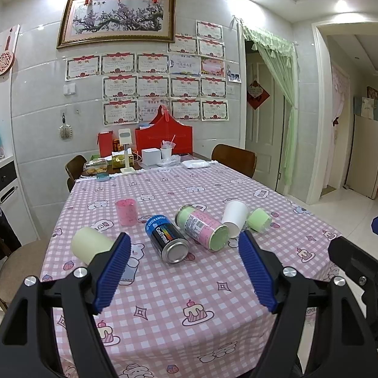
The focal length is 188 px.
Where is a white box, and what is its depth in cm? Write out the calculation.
Position in the image: (150, 156)
Opposite edges: (141, 158), (161, 156)
Apparent size = sqrt((161 - 141)**2 + (158 - 156)**2) = 20 px
Real size ~ 11.9 cm
Depth = focal length * real size / apparent size = 188 * 11.9 / 20 = 111.9 cm
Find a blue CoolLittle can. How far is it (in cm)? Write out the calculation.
Position in the image: (167, 239)
Opposite edges: (153, 246), (179, 230)
Apparent size = sqrt((179 - 153)**2 + (246 - 230)**2) = 31 px
Real size ~ 6.4 cm
Depth = focal length * real size / apparent size = 188 * 6.4 / 31 = 38.8 cm
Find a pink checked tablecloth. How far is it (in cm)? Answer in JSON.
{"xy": [169, 299], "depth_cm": 28.7}
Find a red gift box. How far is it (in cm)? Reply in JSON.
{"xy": [162, 134], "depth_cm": 127.9}
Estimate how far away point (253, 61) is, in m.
2.07
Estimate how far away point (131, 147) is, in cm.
139.5
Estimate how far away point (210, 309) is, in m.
0.27
